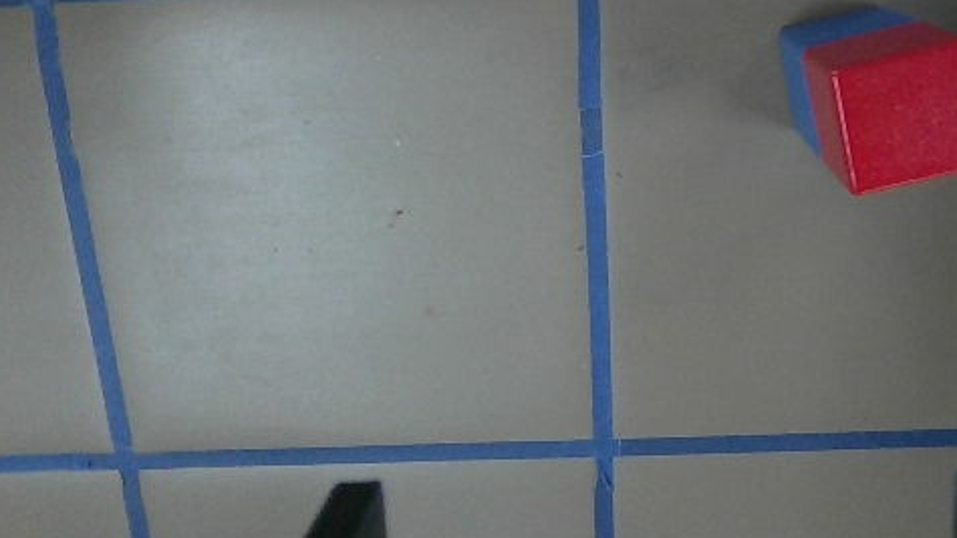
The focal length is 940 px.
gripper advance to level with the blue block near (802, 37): 0.244 m.
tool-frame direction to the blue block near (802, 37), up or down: Up.
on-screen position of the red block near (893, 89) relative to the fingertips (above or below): Above.
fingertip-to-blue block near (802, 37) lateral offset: Right by 0.075 m.
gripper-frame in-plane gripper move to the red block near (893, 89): Right by 0.093 m; up by 0.063 m.
